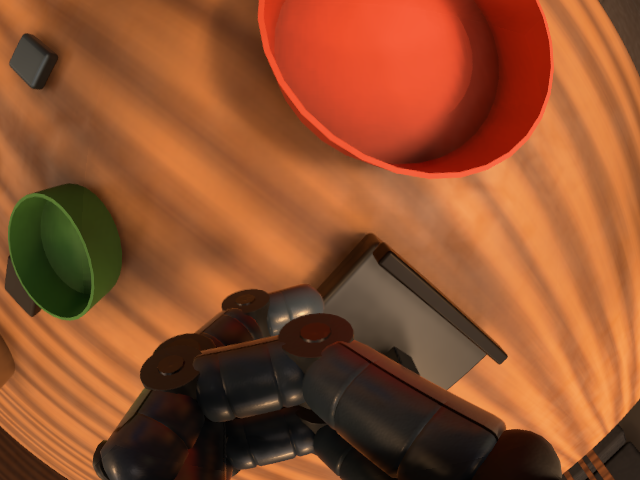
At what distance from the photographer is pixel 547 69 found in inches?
4.36

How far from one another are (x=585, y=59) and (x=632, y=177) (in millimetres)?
135

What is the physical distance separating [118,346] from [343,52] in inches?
10.93

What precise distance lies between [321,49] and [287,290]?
0.133 metres

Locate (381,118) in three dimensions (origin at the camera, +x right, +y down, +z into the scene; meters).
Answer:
(0.036, -0.070, 0.163)

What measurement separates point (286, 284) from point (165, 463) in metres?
0.159

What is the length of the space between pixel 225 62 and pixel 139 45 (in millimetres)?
63

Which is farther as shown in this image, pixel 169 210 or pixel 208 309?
pixel 208 309

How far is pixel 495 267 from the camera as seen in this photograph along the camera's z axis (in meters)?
0.204

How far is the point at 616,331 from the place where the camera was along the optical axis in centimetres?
25.3

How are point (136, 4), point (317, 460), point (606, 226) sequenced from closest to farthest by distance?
point (136, 4)
point (606, 226)
point (317, 460)

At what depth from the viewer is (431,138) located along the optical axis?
168 mm

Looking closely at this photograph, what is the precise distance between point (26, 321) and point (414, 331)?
36.4cm

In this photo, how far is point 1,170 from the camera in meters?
0.152

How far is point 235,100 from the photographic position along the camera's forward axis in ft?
0.521

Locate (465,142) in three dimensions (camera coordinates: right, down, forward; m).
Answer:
(0.092, -0.062, 0.170)

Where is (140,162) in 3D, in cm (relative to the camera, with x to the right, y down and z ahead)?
(-11.4, -4.9, 16.6)

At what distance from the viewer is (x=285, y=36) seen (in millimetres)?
145

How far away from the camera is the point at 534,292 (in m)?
0.215

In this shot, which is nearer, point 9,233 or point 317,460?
point 9,233

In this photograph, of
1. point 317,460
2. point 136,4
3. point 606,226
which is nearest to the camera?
point 136,4

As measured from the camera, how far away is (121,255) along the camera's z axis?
179 millimetres

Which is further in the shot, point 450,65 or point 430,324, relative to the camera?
point 430,324
